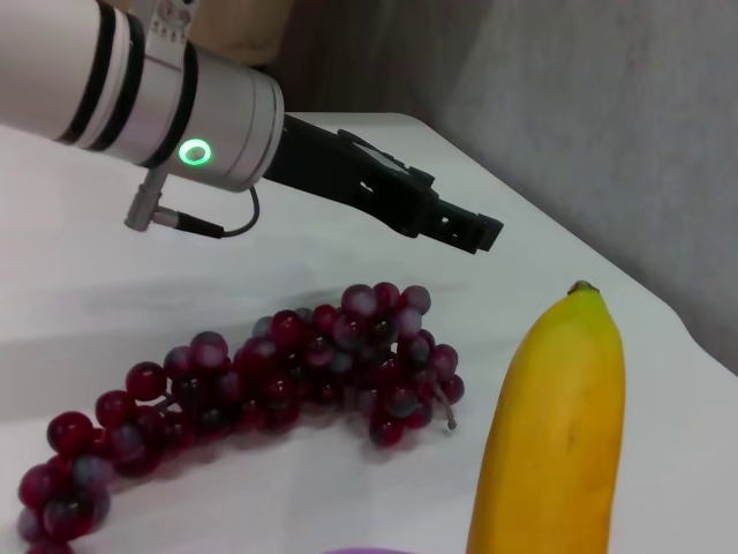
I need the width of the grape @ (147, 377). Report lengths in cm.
1.8 centimeters

